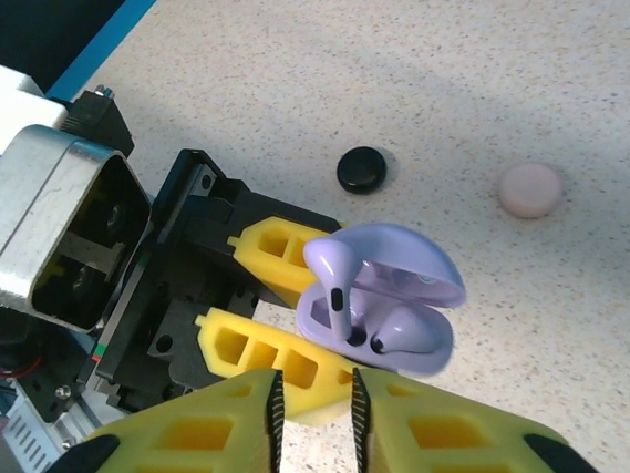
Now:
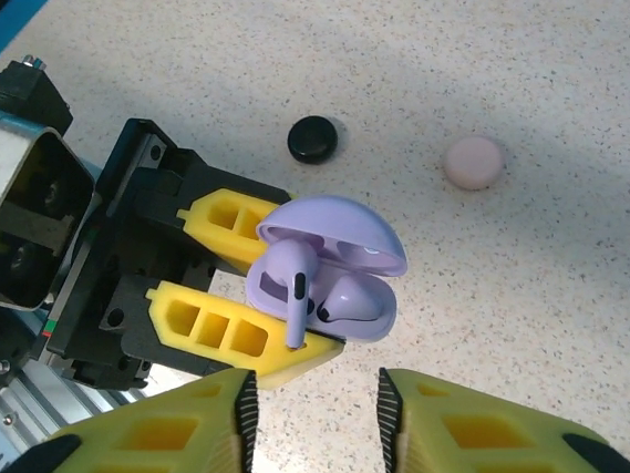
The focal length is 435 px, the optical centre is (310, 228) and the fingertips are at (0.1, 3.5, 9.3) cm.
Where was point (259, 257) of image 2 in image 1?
[309, 286]
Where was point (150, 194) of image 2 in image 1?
[201, 221]
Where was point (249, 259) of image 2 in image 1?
[299, 288]
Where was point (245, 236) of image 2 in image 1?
[295, 264]
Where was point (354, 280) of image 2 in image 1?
[409, 311]
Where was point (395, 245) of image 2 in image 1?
[453, 273]
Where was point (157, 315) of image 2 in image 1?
[206, 342]
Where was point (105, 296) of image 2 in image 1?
[154, 322]
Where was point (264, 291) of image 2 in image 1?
[314, 320]
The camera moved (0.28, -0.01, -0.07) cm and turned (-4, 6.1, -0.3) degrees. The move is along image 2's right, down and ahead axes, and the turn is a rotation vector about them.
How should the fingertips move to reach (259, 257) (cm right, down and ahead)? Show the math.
Same point in image 1: (309, 286)
Lens distortion: small
Corrected for the turn = (309, 286) rotated by (4, -6.1, 0.3) degrees = (262, 255)
Disparity in x = 262 - 259 = 3 px, too small to triangulate
Estimated depth ~ 14.5 cm
Right of the camera = (x - centre x) * depth / focal length = (259 - 310) * 14.5 / 435 = -1.7 cm
Down from the camera = (y - centre y) * depth / focal length = (257 - 228) * 14.5 / 435 = 1.0 cm
Offset = (right, down, depth) - fingertips = (-1.7, 1.0, 14.5) - (0.1, 3.5, 9.3) = (-1.8, -2.5, 5.2) cm
Between the fingers? no
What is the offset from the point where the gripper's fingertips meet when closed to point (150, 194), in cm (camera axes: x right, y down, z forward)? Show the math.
Same point in image 1: (201, 221)
Lens distortion: small
Corrected for the turn = (201, 221) rotated by (4, -6.1, 0.3) degrees = (150, 189)
Disparity in y = 189 - 194 = -5 px, too small to triangulate
Estimated depth ~ 15.6 cm
Right of the camera = (x - centre x) * depth / focal length = (150 - 310) * 15.6 / 435 = -5.7 cm
Down from the camera = (y - centre y) * depth / focal length = (194 - 228) * 15.6 / 435 = -1.2 cm
Offset = (right, down, depth) - fingertips = (-5.7, -1.2, 15.6) - (0.1, 3.5, 9.3) = (-5.8, -4.7, 6.3) cm
Between the fingers? no
